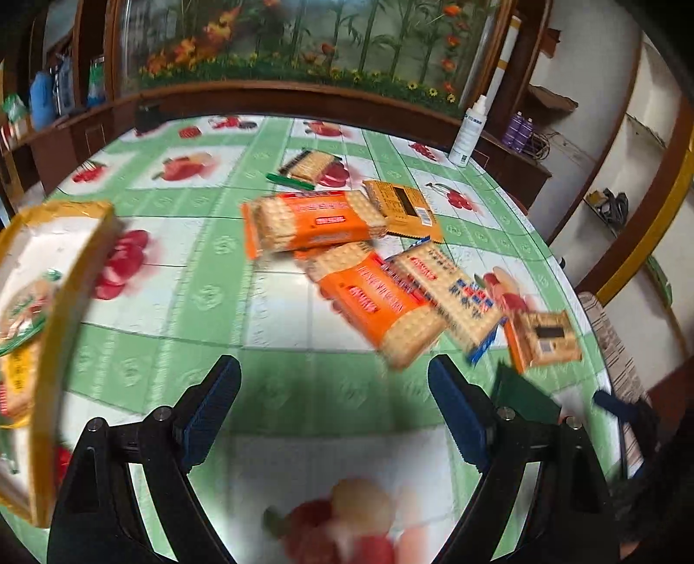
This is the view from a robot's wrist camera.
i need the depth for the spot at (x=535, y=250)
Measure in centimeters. roughly 33.3 cm
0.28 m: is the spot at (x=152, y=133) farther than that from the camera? yes
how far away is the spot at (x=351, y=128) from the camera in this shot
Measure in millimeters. roughly 489 mm
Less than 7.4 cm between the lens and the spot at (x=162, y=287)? no
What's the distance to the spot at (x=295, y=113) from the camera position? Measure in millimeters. roughly 990 mm
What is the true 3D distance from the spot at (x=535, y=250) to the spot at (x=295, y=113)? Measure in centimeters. roughly 107.2 cm
